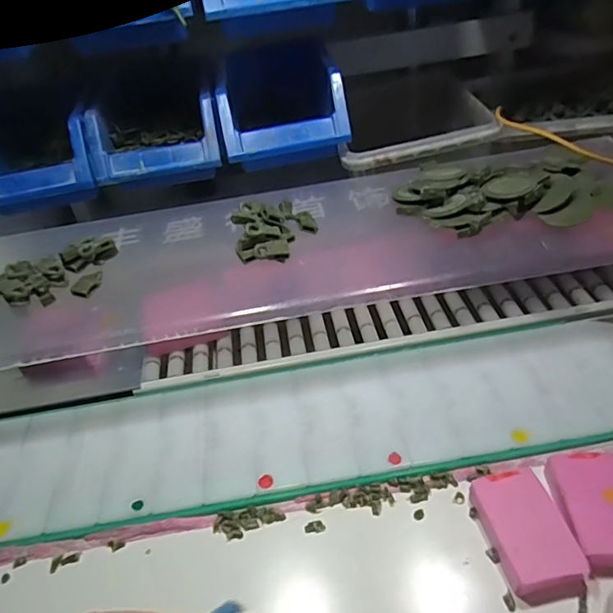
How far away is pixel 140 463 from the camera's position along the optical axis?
40.1 centimetres

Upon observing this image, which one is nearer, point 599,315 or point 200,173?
point 599,315

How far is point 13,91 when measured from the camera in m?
0.552

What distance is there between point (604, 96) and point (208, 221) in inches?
19.35

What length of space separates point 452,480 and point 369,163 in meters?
0.302

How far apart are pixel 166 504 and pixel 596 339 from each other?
0.378 m

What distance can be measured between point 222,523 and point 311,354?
17.4 centimetres

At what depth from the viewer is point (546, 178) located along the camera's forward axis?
16.88 inches

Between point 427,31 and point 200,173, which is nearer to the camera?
point 200,173

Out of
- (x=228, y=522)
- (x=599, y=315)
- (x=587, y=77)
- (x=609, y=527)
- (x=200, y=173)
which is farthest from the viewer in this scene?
(x=587, y=77)

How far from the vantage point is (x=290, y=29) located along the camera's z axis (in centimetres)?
56.4

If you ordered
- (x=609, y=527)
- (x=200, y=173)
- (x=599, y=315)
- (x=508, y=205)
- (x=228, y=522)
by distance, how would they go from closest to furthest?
(x=609, y=527) < (x=228, y=522) < (x=508, y=205) < (x=599, y=315) < (x=200, y=173)

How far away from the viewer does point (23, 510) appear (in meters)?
0.385

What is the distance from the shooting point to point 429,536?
346 mm

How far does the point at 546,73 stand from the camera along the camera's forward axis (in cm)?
64.7

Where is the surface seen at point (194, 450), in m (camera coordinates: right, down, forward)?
(-0.087, 0.112, 0.406)

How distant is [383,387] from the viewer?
432mm

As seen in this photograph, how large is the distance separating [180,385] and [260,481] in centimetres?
12.8

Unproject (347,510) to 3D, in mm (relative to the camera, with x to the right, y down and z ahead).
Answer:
(29, 143, 365)

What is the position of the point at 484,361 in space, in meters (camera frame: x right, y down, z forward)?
(0.151, 0.046, 0.443)

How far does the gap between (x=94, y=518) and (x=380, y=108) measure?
1.934ft

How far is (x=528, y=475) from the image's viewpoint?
1.155 feet

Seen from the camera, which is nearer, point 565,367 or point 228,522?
point 228,522
